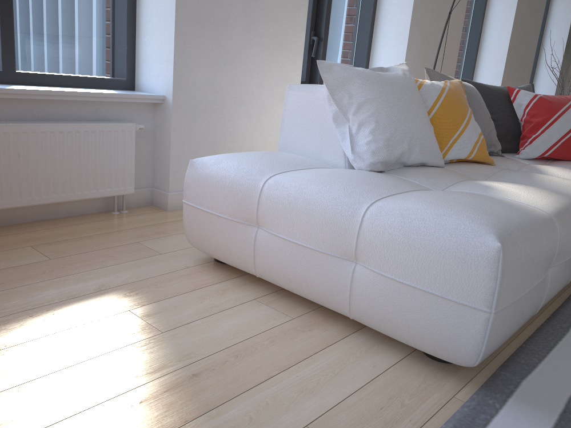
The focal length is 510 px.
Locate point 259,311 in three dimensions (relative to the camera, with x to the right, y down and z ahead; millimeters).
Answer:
(-84, 320, 1657)

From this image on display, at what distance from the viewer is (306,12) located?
125 inches

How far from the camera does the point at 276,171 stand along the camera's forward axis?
1.81 meters

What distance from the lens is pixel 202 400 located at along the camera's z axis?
3.89 feet

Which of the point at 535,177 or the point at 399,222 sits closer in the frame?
the point at 399,222

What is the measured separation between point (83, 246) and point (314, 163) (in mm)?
1006

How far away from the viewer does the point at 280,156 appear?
200 centimetres

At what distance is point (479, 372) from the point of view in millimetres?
1424

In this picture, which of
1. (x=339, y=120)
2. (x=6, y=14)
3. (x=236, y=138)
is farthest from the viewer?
(x=236, y=138)

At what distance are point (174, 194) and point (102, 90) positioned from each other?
2.06 ft

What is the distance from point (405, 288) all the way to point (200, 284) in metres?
0.77

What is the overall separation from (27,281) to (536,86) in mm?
7948

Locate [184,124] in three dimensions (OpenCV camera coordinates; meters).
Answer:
(-0.53, -0.47, 2.67)

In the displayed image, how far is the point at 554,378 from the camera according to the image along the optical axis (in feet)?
4.60

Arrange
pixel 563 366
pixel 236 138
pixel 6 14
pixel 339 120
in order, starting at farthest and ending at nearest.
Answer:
pixel 236 138 → pixel 6 14 → pixel 339 120 → pixel 563 366

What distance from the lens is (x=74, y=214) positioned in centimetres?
247

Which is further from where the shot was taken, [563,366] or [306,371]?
[563,366]

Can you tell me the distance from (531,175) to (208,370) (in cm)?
161

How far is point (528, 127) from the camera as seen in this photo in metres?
2.88

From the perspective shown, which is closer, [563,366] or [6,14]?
[563,366]

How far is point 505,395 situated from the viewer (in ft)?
4.26

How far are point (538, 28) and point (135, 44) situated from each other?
5571 millimetres

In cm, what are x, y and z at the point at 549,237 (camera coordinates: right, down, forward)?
(78, 7, 151)
